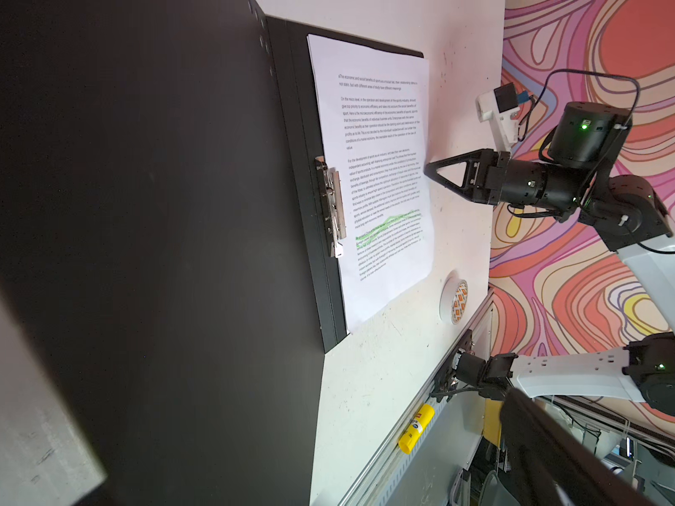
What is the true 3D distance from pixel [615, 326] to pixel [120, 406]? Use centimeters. 95.9 cm.
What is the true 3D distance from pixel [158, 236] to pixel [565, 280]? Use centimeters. 88.9 cm.
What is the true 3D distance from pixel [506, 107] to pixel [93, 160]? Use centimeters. 43.7 cm.
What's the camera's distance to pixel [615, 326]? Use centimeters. 65.9 cm.
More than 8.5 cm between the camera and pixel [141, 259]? Yes.
